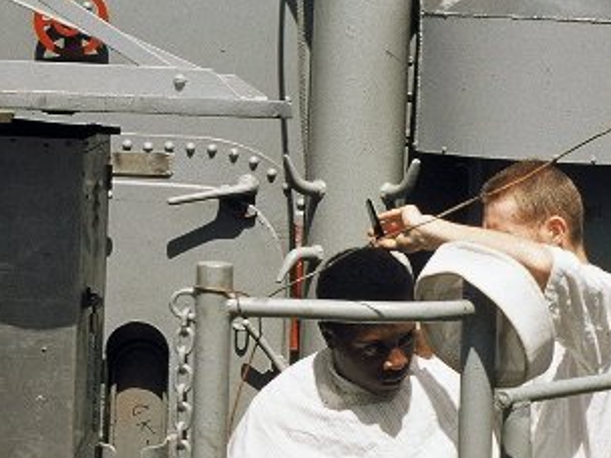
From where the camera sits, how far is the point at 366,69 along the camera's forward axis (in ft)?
15.9

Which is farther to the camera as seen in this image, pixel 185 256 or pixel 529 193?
pixel 185 256

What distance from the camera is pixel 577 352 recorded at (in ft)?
12.1

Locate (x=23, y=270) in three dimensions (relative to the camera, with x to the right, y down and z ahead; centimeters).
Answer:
(-61, 9, 397)

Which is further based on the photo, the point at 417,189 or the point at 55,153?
the point at 417,189

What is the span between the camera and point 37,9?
4391 mm

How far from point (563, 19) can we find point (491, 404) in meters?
1.94

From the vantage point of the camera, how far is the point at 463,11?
483 cm

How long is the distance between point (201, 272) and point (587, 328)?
100 centimetres

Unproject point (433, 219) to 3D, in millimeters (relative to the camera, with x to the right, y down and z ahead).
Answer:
(290, -21, 4073)

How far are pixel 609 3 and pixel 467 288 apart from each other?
6.54 feet

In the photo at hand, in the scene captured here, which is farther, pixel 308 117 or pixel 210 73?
pixel 308 117

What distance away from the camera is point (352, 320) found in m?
2.94

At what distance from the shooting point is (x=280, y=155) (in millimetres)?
5233

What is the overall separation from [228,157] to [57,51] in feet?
1.89

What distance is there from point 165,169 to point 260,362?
2.03 ft

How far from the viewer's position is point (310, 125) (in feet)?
16.2

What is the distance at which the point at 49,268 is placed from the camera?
397 cm

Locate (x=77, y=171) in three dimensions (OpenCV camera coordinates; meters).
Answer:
(-0.50, -0.13, 4.00)

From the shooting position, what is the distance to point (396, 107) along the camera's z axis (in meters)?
4.90

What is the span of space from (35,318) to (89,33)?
75cm
